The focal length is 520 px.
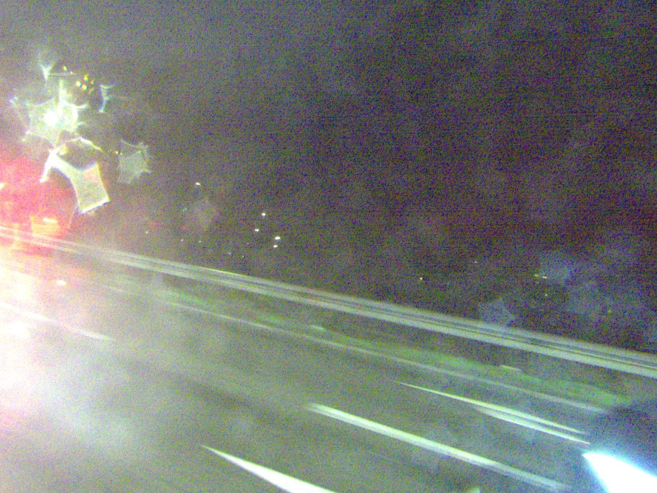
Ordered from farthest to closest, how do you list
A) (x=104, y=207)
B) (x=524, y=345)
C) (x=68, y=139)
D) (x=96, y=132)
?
(x=96, y=132)
(x=104, y=207)
(x=68, y=139)
(x=524, y=345)

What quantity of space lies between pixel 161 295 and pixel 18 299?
128 inches

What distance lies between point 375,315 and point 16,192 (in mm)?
32826

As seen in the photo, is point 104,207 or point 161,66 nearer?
point 161,66

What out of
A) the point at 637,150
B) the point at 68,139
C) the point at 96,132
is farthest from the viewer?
the point at 96,132

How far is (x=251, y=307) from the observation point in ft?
35.5

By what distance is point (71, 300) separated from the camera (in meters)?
8.83

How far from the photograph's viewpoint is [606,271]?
12.1m

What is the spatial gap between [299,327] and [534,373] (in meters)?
3.94

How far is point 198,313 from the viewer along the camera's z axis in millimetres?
10377

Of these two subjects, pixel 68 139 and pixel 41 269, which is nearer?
pixel 41 269

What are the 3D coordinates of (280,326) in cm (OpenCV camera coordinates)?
(-89, 141, 957)

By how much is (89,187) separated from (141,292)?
21998 mm

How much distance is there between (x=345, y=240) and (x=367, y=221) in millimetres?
778

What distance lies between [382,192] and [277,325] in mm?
7331

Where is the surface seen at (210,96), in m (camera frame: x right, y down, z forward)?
(-0.70, -0.85, 3.02)

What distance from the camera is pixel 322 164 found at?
29.3 metres

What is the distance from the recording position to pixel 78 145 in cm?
2437

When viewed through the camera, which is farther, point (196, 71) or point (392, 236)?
point (392, 236)

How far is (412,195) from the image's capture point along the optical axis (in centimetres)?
1721

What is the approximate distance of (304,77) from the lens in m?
1.27

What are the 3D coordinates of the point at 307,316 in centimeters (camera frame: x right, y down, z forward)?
(-42, 130, 1018)

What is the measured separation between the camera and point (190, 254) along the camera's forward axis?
2039 centimetres
